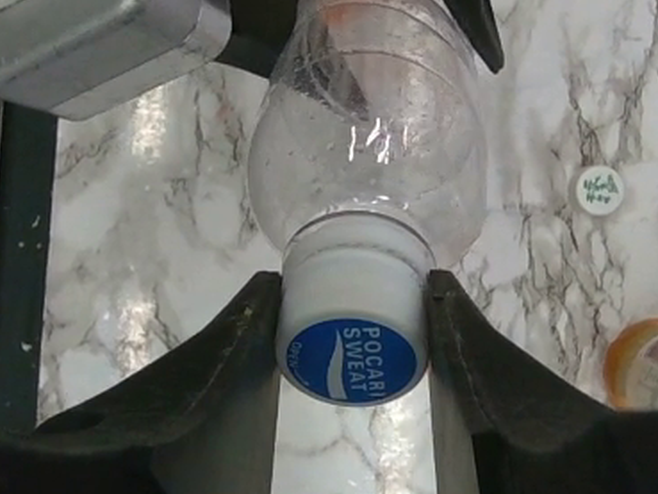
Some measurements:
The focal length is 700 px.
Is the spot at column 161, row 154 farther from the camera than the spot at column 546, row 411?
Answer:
Yes.
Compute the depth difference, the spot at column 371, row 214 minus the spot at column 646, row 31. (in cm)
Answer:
-25.6cm.
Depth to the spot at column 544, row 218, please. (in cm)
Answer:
40.7cm.
